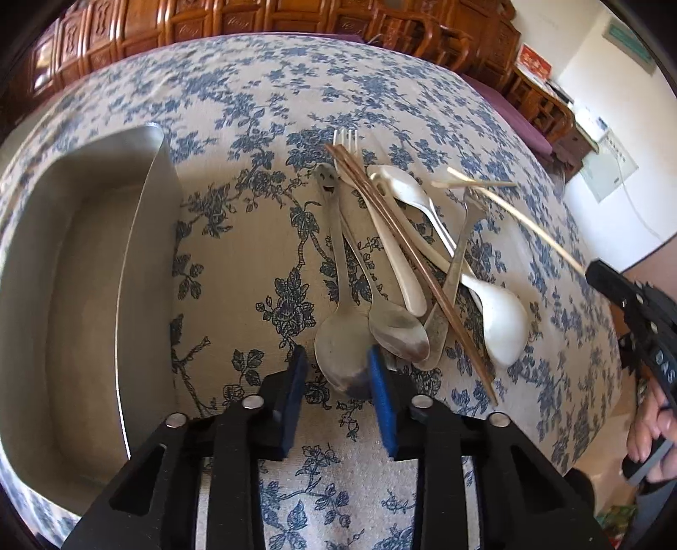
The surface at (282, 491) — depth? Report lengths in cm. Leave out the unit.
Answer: 10.1
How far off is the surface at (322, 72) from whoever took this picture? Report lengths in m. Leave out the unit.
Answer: 0.271
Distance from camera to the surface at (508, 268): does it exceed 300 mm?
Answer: No
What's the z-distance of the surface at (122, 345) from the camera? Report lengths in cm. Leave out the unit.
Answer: 6.6
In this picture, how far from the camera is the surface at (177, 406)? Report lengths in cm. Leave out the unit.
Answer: 10.6
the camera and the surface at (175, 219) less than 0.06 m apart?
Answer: No
